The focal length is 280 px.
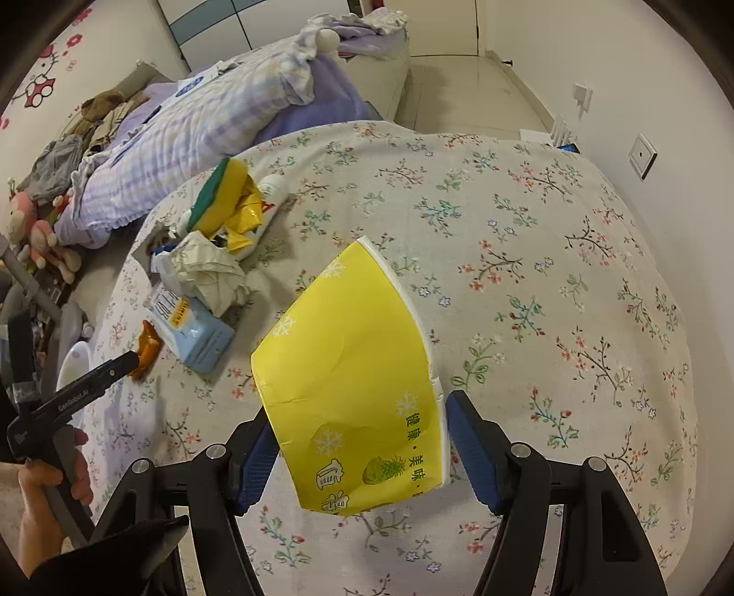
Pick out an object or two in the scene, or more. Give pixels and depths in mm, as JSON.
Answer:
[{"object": "flattened yellow paper cup", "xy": [353, 390], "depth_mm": 98}]

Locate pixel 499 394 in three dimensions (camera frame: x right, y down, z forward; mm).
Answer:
(91, 50, 179)

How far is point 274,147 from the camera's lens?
0.324m

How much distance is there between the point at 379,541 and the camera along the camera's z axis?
14.9 cm

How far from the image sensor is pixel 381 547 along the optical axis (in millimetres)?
147

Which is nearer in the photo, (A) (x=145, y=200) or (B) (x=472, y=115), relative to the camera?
(A) (x=145, y=200)

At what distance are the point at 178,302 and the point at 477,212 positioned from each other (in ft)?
0.974

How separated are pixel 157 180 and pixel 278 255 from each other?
1.690 feet

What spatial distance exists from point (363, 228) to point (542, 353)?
0.629 feet

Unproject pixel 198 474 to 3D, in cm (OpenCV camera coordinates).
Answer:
(-4.8, 4.2, 6.0)

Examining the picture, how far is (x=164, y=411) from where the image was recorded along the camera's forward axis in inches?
8.39

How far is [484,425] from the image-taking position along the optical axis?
0.278ft

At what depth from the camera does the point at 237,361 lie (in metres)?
0.221

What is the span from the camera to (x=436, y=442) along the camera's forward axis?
0.107 meters

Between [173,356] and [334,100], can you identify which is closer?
[173,356]

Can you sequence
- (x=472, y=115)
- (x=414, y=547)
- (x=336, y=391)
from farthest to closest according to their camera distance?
(x=472, y=115), (x=414, y=547), (x=336, y=391)

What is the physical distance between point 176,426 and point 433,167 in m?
0.379

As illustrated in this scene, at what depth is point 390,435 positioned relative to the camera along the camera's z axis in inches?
4.00
